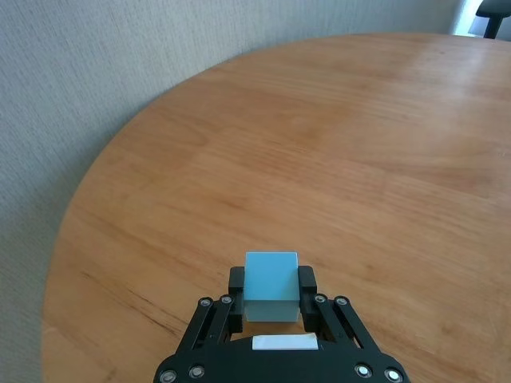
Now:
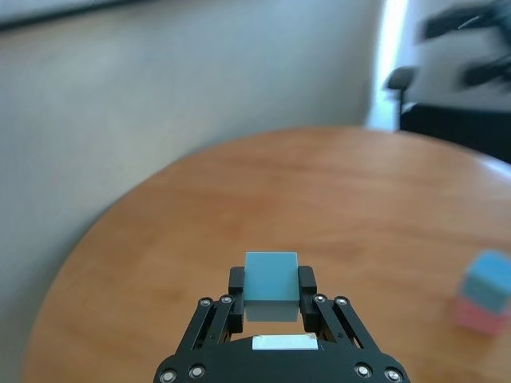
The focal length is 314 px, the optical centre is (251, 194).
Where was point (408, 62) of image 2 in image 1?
out of view
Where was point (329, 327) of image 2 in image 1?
on the gripper
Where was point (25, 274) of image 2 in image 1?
[57, 161]
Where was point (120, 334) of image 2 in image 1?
[166, 239]
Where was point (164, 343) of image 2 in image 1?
[221, 257]
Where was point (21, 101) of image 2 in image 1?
out of view
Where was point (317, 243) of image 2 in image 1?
[423, 167]
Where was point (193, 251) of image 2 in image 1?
[258, 157]
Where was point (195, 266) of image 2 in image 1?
[260, 173]
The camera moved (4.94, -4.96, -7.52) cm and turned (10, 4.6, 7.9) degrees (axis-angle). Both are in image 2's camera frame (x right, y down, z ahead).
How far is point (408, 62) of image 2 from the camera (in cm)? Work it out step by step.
Match in image 1: out of view, so can't triangulate
Estimated depth: about 122.7 cm
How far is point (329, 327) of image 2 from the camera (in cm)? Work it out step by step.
Match in image 1: it moves with the camera, so can't triangulate
Estimated depth: about 12.5 cm
